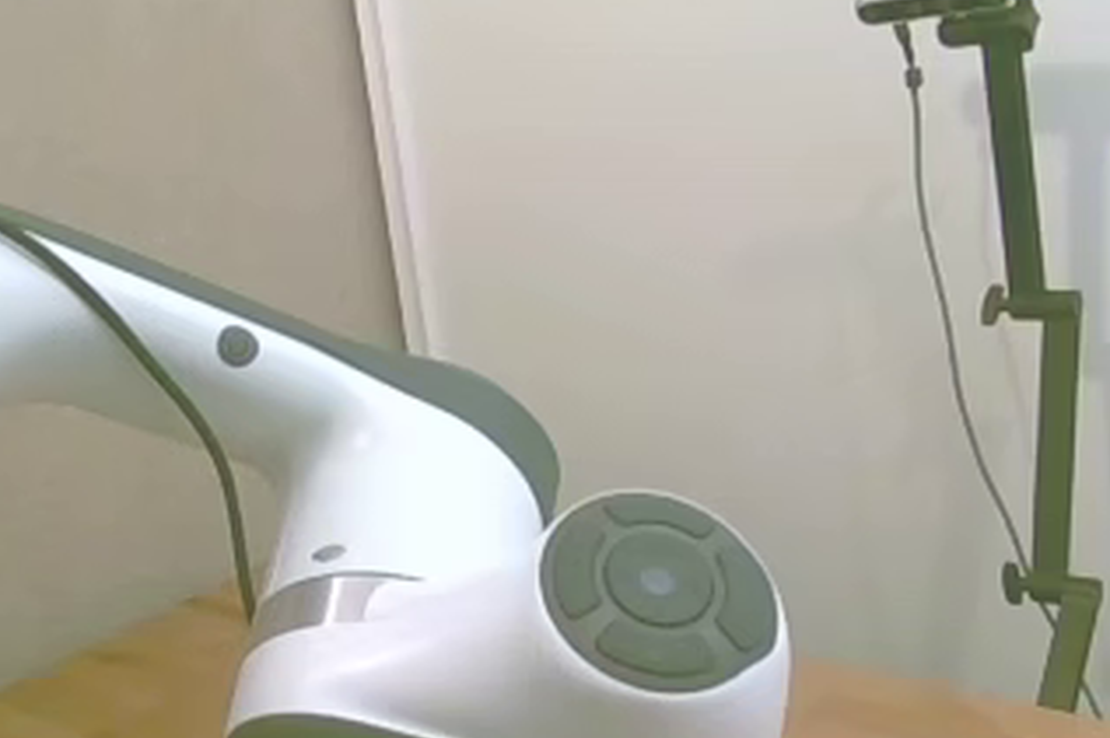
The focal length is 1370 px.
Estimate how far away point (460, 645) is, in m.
0.402
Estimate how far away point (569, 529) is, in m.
0.404
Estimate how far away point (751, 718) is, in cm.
39.4
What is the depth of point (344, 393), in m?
0.477
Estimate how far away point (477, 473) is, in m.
0.470
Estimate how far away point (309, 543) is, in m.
0.455
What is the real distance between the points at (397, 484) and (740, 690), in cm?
13.7
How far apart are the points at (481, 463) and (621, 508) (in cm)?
7.7
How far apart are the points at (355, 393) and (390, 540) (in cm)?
6.0
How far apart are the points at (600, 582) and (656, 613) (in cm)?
1.8
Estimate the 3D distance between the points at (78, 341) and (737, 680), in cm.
22.7
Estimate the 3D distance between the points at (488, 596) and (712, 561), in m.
0.067
